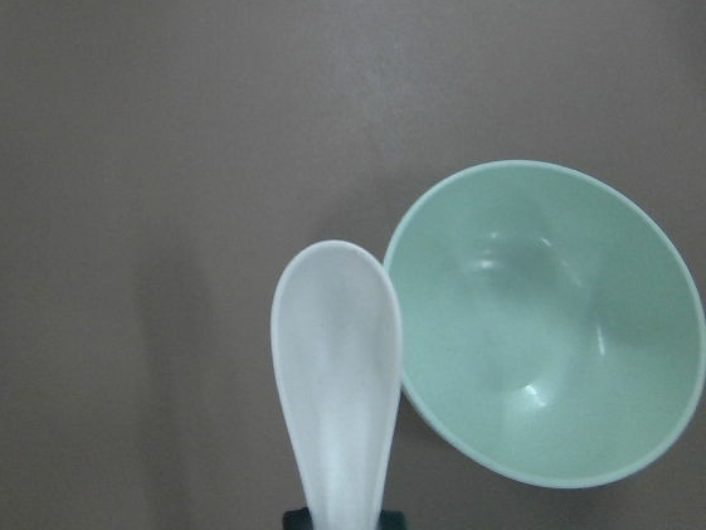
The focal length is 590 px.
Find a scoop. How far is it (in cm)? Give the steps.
Location: (335, 322)
Endpoints: (277, 385), (399, 385)
Apparent span = 399 - 277 = 122 px
Real span: about 3.6 cm
Distance = focal length * real span / apparent span = 590 * 3.6 / 122 = 17.4 cm
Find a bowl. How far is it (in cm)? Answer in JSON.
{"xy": [550, 302], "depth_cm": 28.6}
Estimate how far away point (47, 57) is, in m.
0.331
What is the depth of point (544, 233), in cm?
27.8
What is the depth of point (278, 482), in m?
0.256
